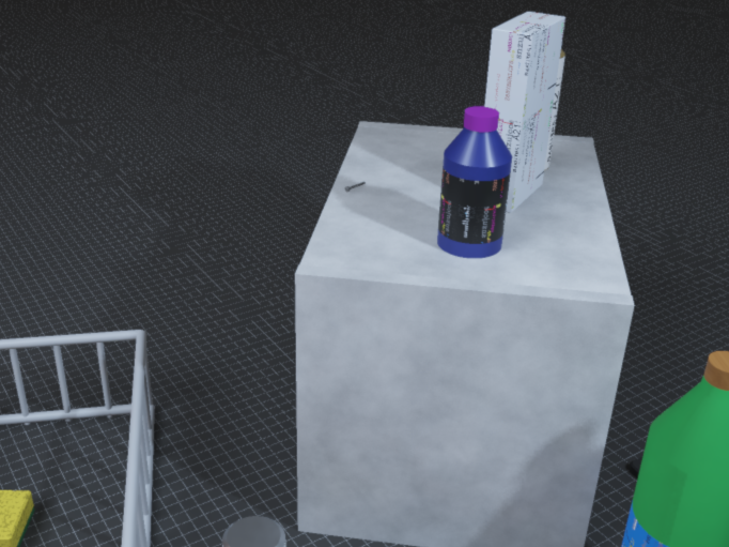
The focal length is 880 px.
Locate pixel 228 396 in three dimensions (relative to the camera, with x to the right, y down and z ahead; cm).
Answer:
(-17.3, 15.6, 112.1)

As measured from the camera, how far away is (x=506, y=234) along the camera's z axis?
85.4 cm

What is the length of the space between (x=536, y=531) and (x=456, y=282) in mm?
285

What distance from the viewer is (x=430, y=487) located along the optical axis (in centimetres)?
87.0

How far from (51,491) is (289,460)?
263 millimetres

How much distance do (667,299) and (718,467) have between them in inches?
28.93

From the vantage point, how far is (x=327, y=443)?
862mm

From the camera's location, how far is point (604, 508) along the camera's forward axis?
0.967 metres

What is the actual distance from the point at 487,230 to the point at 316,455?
279 mm

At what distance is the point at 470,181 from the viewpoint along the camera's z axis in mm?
773

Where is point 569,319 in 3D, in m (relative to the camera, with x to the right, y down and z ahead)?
(0.175, 0.039, 0.759)

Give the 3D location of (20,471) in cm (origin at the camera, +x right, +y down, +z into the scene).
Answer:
(-38.7, 22.3, 98.9)

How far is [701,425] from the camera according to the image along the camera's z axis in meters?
0.674

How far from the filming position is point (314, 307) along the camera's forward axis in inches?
31.03

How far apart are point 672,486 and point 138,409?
0.517m

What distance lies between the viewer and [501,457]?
840 millimetres

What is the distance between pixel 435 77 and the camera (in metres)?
2.355
